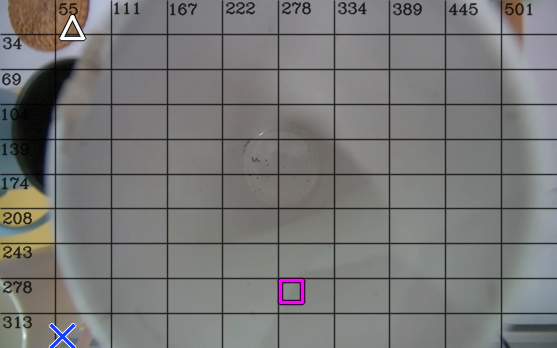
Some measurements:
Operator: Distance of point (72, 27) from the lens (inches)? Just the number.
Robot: 9
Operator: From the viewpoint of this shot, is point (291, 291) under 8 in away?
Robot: yes
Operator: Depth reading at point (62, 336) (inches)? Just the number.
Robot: 6
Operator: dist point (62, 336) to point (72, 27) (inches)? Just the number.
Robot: 12
